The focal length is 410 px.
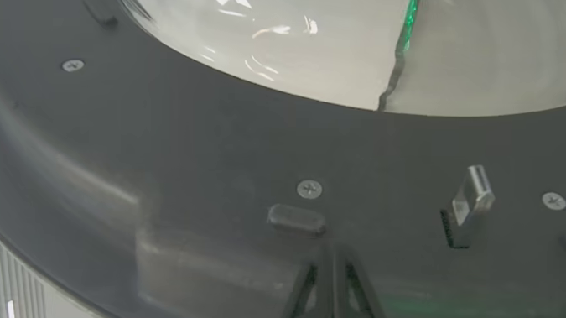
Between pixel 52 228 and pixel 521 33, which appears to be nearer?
pixel 52 228

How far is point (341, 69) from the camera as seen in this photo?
0.536 feet

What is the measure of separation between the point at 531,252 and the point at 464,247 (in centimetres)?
2.0

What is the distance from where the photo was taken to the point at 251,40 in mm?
163

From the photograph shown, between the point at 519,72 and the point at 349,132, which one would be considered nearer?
the point at 349,132

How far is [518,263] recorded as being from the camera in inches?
4.32

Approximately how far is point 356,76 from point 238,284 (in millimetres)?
94

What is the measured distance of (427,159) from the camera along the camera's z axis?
0.428ft

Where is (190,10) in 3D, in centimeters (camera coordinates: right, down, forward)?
(-3.4, -5.5, 16.3)

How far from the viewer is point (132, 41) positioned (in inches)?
6.10

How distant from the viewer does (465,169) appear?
0.128 meters

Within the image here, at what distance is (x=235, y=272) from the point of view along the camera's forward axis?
10.7 centimetres

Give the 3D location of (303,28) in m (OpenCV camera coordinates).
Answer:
(0.008, -0.050, 0.165)

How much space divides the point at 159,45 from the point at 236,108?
0.130ft

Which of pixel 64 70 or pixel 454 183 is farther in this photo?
pixel 64 70

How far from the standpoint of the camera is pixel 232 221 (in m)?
0.114

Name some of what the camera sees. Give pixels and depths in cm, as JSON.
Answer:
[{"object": "latch", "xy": [471, 196], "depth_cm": 11.9}]

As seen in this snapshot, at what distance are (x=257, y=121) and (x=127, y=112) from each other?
40mm
